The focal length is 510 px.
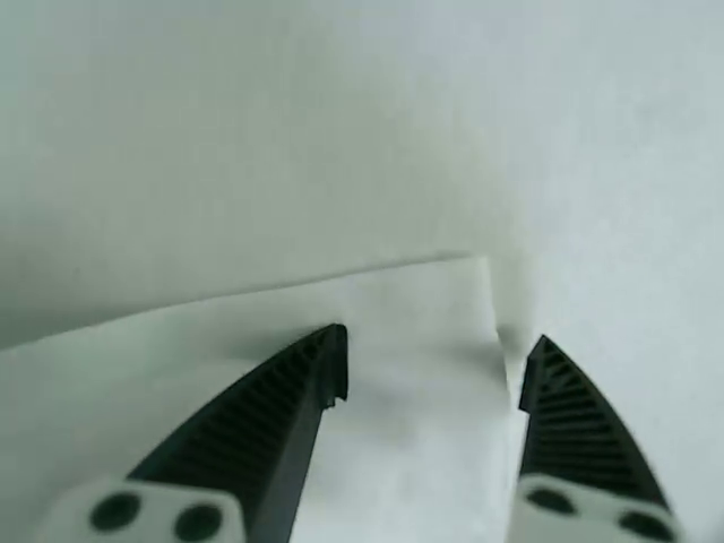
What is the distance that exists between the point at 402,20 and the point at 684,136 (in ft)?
0.235

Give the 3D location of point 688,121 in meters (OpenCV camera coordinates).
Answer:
(0.074, -0.035, 0.120)

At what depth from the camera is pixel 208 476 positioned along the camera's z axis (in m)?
0.083

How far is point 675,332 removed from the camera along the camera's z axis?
0.129 metres

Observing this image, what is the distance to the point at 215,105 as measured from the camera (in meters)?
0.112

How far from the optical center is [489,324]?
12.6 centimetres

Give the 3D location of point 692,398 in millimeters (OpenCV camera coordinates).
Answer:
(83, 33, 133)

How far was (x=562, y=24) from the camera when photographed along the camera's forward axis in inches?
4.51

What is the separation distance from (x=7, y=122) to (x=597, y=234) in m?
0.135

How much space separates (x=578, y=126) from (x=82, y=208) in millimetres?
114

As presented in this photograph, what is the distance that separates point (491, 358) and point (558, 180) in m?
0.046

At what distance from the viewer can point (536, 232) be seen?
122 millimetres

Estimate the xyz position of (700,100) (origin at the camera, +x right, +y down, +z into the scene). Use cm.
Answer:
(7.6, -4.0, 12.0)

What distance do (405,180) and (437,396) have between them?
0.179 feet

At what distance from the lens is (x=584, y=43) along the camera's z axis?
0.116 metres

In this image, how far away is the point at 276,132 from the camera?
0.114 m

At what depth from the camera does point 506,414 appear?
0.131 meters

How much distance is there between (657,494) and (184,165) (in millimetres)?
109
